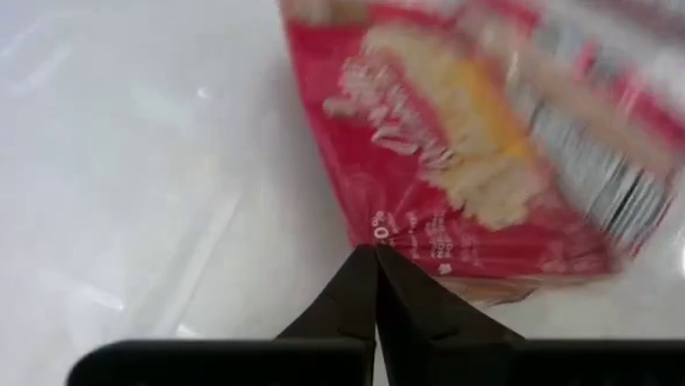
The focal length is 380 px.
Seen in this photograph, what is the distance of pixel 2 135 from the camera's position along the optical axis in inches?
6.26

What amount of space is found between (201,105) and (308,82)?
0.210 feet

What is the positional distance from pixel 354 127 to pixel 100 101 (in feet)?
0.397

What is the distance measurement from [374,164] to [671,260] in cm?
17.5

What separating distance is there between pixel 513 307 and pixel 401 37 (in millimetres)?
130

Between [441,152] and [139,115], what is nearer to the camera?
[441,152]

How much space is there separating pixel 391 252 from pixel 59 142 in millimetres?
153

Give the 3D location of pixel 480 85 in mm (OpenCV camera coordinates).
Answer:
(59, -46, 162)

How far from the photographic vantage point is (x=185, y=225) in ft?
0.523

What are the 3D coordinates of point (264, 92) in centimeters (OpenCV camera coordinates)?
(-3.9, -5.0, 19.0)

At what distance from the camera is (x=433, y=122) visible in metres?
0.146

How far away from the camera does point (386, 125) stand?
14.2 centimetres

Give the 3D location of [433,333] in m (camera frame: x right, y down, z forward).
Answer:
(0.015, 0.023, 0.061)

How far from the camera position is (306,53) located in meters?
0.155

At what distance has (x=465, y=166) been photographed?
0.139m

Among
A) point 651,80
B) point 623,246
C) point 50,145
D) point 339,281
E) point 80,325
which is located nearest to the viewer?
point 339,281

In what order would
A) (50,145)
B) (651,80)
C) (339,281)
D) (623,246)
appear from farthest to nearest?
(651,80) > (623,246) > (50,145) > (339,281)

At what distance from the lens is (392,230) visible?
0.121 m

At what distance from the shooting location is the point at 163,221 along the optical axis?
158 millimetres

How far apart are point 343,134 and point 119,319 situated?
0.109m

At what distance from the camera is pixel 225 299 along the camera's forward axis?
0.151 metres

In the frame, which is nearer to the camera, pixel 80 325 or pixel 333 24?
pixel 80 325
